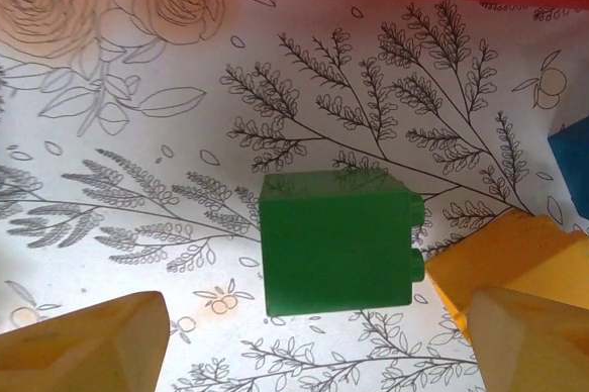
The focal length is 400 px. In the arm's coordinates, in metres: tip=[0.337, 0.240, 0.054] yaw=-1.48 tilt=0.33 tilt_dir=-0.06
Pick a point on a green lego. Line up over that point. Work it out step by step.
Green lego: pixel (336, 241)
Where the gripper would land: (317, 294)
Gap right in the image ≈ 0.005 m
Gap up in the image ≈ 0.014 m
Image right, in the arm's axes = (cos(yaw), sin(yaw)) = (cos(-1.48), sin(-1.48)) = (0.091, -0.996)
Image up, in the arm's axes = (-sin(yaw), cos(yaw)) = (0.996, 0.091)
Move = gap right × image right + gap up × image up = 0.005 × (0.091, -0.996) + 0.014 × (0.996, 0.091) = (0.014, -0.004) m
Goal = tip + move = (0.337, 0.240) + (0.014, -0.004) = (0.351, 0.236) m
Distance to move = √(0.014² + (-0.004)²) = 0.015 m
Lined up before the move (within 0.02 m)? 0.015 < 0.02, so yes
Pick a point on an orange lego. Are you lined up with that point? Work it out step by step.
Orange lego: pixel (518, 261)
Where the gripper would land: (317, 294)
Gap right in the image ≈ 0.058 m
Gap up in the image ≈ 0.004 m
Image right, in the arm's axes = (cos(yaw), sin(yaw)) = (cos(-1.48), sin(-1.48)) = (0.091, -0.996)
Image up, in the arm's axes = (-sin(yaw), cos(yaw)) = (0.996, 0.091)
Move = gap right × image right + gap up × image up = 0.058 × (0.091, -0.996) + 0.004 × (0.996, 0.091) = (0.009, -0.057) m
Goal = tip + move = (0.337, 0.240) + (0.009, -0.057) = (0.346, 0.183) m
Distance to move = √(0.009² + (-0.057)²) = 0.058 m
Lined up (within 0.02 m)? 0.058 ≥ 0.02, so no
